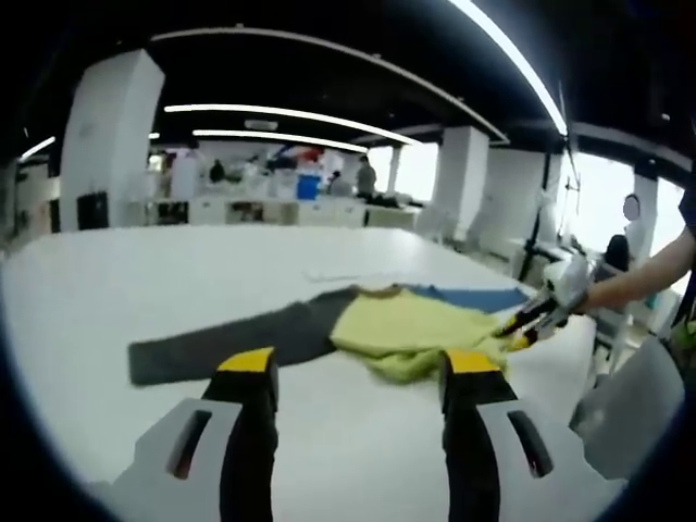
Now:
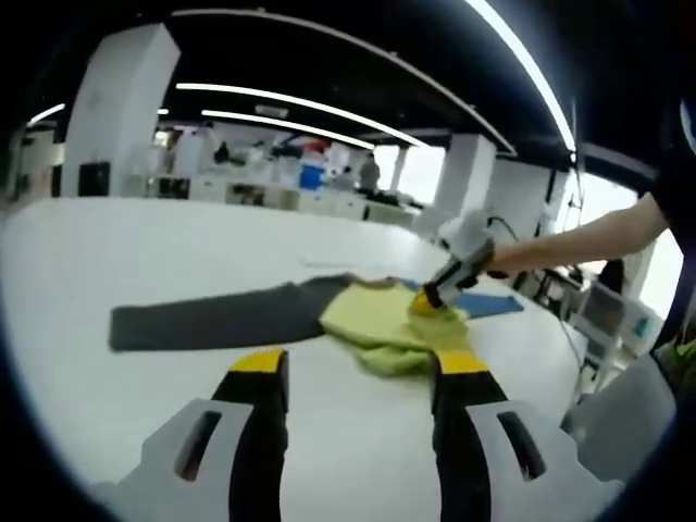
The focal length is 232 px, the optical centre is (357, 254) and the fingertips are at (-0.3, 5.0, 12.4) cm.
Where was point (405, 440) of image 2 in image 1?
[417, 444]
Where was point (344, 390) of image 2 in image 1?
[359, 401]
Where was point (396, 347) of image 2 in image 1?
[407, 353]
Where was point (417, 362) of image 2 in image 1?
[429, 363]
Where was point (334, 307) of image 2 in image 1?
[343, 321]
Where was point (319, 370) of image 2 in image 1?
[332, 383]
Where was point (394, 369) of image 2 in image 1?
[406, 374]
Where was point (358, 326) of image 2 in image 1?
[368, 338]
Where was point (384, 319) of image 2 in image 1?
[393, 327]
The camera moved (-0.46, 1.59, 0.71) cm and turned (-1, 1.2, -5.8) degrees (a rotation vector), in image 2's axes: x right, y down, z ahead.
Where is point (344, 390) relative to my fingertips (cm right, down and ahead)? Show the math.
Same point in image 1: (359, 401)
Lens distortion: too large to triangulate
Depth ~ 22.6 cm
Right of the camera ~ -1.4 cm
Down from the camera ~ 15.2 cm
From the fingertips = (right, down, depth) - fingertips = (-1.4, 15.2, 22.6) - (-0.3, 5.0, 12.4) = (-1.1, 10.2, 10.2) cm
If I closed now, would that point be between the fingertips? no
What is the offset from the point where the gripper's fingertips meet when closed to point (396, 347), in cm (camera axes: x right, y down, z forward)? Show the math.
Same point in image 1: (407, 353)
Lens distortion: small
Corrected for the turn = (407, 353) rotated by (1, -1.2, 5.8) degrees = (392, 352)
Parallax in y = 352 - 347 = 5 px, too small to triangulate
Depth ~ 29.4 cm
Right of the camera ~ 5.4 cm
Down from the camera ~ 12.6 cm
From the fingertips = (right, down, depth) - fingertips = (5.4, 12.6, 29.4) - (-0.3, 5.0, 12.4) = (5.7, 7.6, 17.0) cm
If I closed now, would that point be between the fingertips? no
